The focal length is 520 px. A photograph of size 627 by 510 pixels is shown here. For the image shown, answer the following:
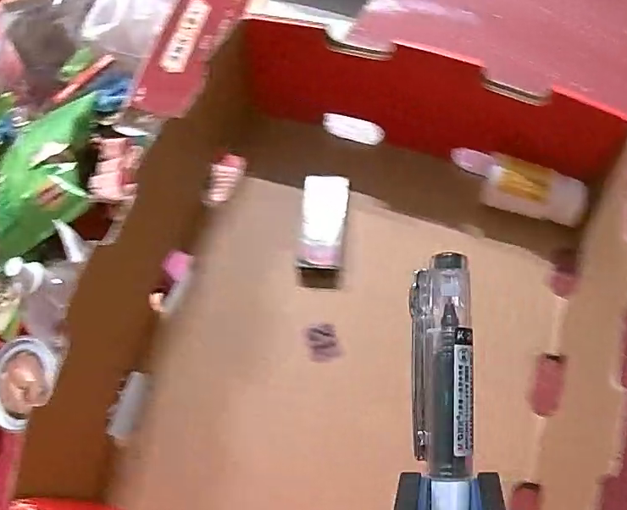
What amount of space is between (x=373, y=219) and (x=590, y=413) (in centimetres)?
17.4

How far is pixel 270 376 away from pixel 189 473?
2.79 inches

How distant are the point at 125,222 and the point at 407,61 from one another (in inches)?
6.87

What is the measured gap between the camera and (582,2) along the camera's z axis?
44.1 cm

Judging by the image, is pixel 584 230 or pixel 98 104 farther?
pixel 98 104

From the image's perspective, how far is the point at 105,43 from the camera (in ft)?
1.879

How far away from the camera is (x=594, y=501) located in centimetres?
17.3

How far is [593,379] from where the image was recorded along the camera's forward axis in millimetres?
221

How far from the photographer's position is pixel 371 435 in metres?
0.266

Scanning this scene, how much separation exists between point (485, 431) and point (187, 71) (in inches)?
20.48

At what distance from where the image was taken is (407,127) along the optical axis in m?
0.332

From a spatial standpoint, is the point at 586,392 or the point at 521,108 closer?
the point at 586,392

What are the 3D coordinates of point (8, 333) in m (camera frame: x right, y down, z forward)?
(-0.321, 0.060, 0.473)

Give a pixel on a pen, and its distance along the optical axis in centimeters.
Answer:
(446, 375), 11.4 centimeters

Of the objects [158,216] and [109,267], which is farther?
[158,216]

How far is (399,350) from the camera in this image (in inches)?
11.25

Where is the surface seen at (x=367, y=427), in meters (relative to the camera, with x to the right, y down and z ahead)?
(0.027, 0.092, 0.268)

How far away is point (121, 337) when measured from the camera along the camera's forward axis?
0.886 ft
